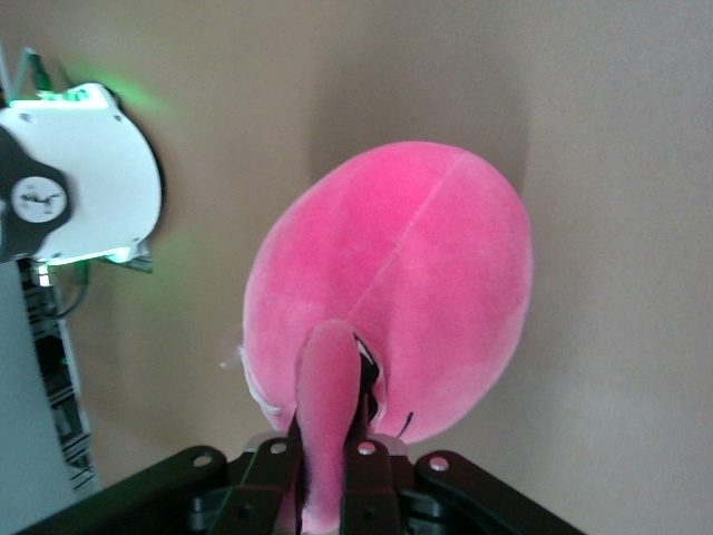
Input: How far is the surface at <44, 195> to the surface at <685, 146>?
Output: 45.2 centimetres
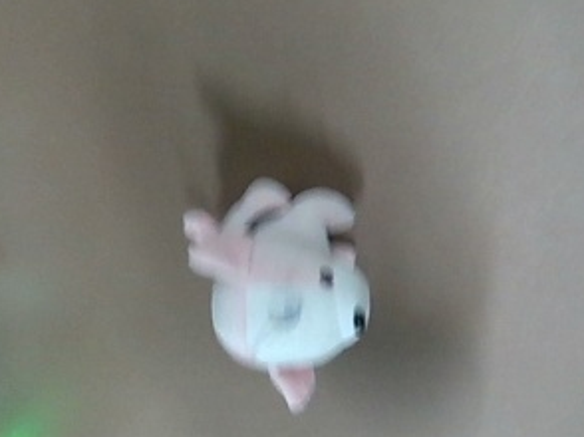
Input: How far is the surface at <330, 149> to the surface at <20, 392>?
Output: 49.3 centimetres
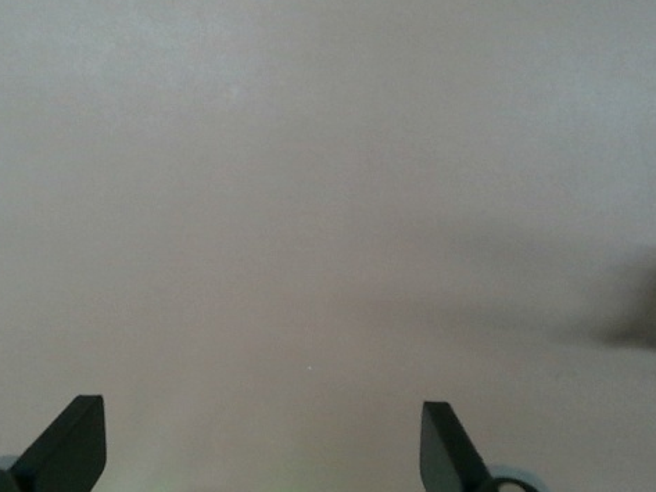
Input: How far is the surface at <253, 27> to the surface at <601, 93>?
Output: 35.9 centimetres
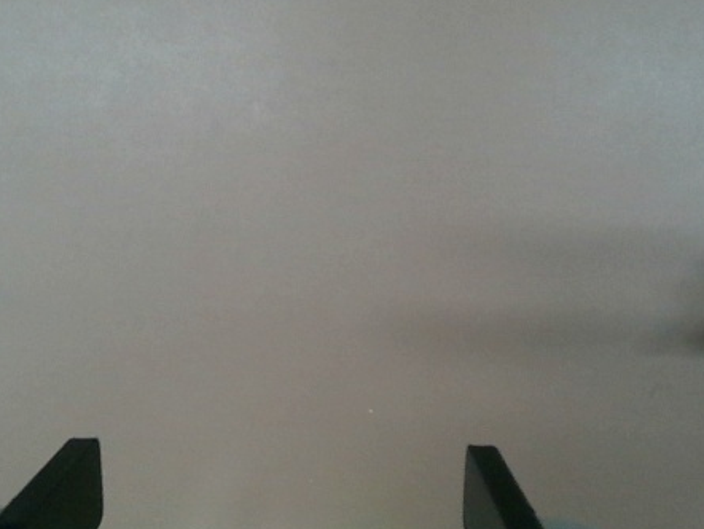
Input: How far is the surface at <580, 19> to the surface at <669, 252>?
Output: 23.2 centimetres
